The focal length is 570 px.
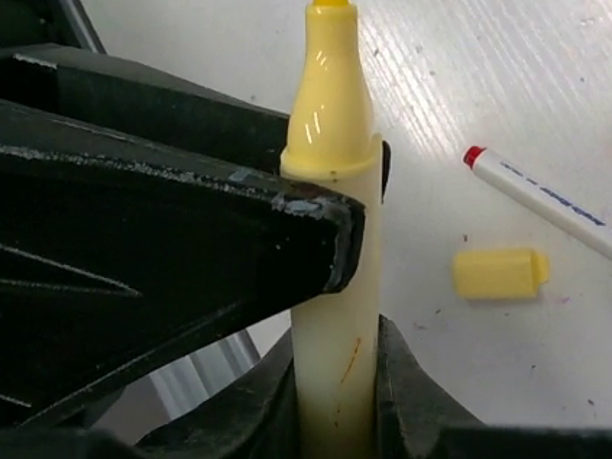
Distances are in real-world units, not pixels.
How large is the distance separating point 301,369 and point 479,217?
0.669 ft

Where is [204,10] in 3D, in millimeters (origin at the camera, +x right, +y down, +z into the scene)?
(-61, -133, 362)

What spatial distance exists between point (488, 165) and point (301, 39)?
13.1 cm

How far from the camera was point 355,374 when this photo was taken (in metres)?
0.097

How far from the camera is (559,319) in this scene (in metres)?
0.264

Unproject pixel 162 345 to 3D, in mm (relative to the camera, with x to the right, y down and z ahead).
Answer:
(-22, 18, 90)

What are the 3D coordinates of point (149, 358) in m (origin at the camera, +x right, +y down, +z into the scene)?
(-0.025, 0.020, 0.092)

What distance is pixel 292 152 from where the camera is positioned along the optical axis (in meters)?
0.083

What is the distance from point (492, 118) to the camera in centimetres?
27.3

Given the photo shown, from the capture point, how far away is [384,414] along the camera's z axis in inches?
3.29

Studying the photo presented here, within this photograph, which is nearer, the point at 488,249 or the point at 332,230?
the point at 332,230

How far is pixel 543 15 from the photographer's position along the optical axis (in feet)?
0.842

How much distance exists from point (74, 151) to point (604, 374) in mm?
259

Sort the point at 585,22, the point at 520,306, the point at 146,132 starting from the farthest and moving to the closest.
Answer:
the point at 520,306, the point at 585,22, the point at 146,132

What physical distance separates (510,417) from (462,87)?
0.170m

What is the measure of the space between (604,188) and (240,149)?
0.204 metres

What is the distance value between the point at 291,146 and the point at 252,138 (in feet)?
0.085

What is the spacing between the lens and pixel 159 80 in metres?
0.116

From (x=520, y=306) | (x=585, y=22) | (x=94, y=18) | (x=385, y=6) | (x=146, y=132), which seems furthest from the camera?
(x=94, y=18)

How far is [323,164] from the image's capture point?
0.081 meters

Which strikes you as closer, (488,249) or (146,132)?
(146,132)

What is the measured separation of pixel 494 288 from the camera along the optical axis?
0.266 m
